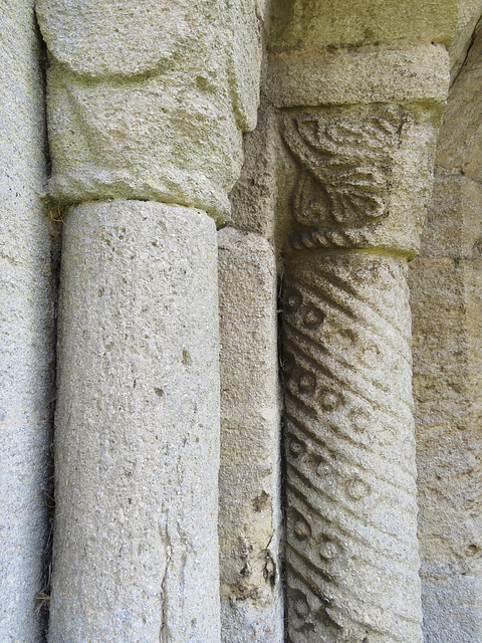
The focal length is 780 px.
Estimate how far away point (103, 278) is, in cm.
74.8
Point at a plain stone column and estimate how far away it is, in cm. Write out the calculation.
Location: (137, 427)
Edge pixels: (134, 641), (137, 201)
Span in the image = sqrt((137 - 134)**2 + (641 - 201)**2) = 440 px
Physical span ~ 42.4 cm
Distance from the camera = focal length * physical span / span in the image = 780 * 42.4 / 440 = 75.2 cm
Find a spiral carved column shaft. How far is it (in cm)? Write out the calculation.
Location: (350, 451)
Edge pixels: (344, 255), (356, 641)
Span in the image = sqrt((356 - 344)**2 + (641 - 255)**2) = 386 px
Physical span ~ 47.8 cm
Distance from the camera = focal length * physical span / span in the image = 780 * 47.8 / 386 = 96.6 cm
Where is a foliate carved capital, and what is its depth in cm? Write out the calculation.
Location: (359, 174)
Edge pixels: (319, 246), (400, 105)
Span in the image = sqrt((400 - 319)**2 + (246 - 105)**2) = 163 px
Physical span ~ 20.2 cm
Distance from the camera = focal length * physical span / span in the image = 780 * 20.2 / 163 = 96.7 cm
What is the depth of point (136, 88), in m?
0.75
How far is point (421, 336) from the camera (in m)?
1.16
